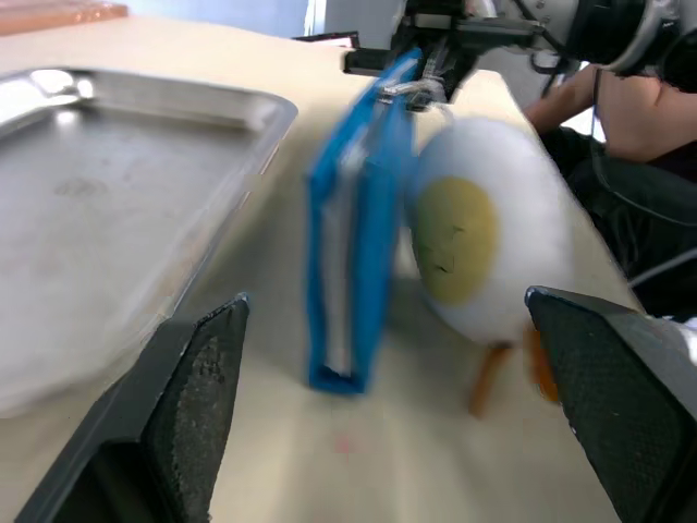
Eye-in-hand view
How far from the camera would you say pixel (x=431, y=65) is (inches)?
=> About 9.2 in.
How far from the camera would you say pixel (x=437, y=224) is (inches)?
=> About 6.3 in.
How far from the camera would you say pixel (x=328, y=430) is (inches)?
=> About 5.3 in.
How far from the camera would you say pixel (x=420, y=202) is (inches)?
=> About 6.6 in.
